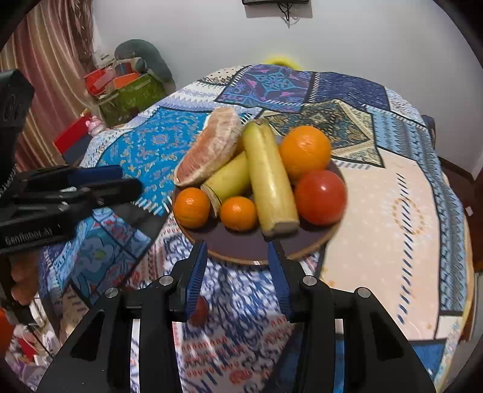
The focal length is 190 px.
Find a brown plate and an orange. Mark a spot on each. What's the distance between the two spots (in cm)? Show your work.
Brown plate: at (238, 247), depth ≈ 16.1 cm
Orange: at (237, 212), depth ≈ 16.1 cm
Gap in the image plane ≈ 3.2 cm
Depth gap = 16.1 - 16.1 = 0.0 cm
Total distance = √(gap in the image plane² + depth gap²) = √(3.2² + 0.0²) = 3.2 cm
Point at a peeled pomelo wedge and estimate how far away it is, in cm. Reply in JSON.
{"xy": [213, 147], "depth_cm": 18.6}
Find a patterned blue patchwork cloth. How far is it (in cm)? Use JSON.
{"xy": [240, 348], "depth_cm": 11.4}
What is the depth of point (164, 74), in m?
1.171
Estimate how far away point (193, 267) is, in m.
0.085
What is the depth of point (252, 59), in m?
0.994
